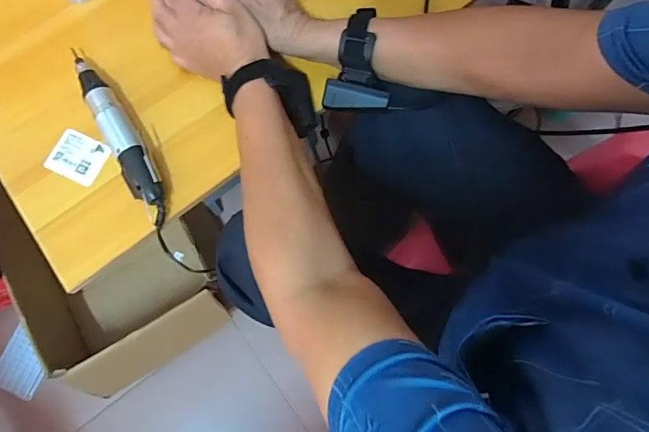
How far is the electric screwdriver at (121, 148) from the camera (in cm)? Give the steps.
Edges: (76, 52), (162, 225)
True size across the line of sight ≈ 20.9 cm
Apparent size = √((162 - 76)² + (225 - 52)²) = 193 px
Focal length ≈ 450 px
Distance from the camera = focal length × true size / apparent size = 450 × 20.9 / 193 = 48.7 cm
